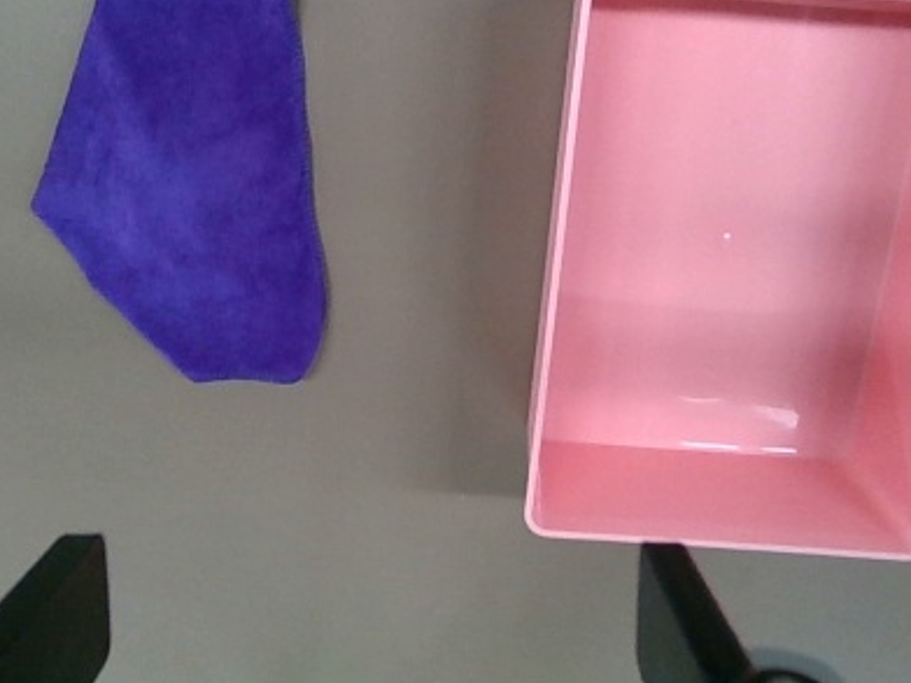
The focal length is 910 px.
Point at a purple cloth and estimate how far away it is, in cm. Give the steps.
Location: (173, 189)
Edge pixels: (46, 169), (308, 143)
Apparent span = √((308 − 46)² + (169 − 143)²) = 263 px
True span ≈ 16.8 cm
Depth = focal length × true span ÷ apparent span = 910 × 16.8 ÷ 263 = 58.1 cm
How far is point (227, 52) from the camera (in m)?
0.54
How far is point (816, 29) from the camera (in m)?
0.54
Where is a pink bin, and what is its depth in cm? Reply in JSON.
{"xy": [795, 157], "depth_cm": 55.8}
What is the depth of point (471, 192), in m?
0.57
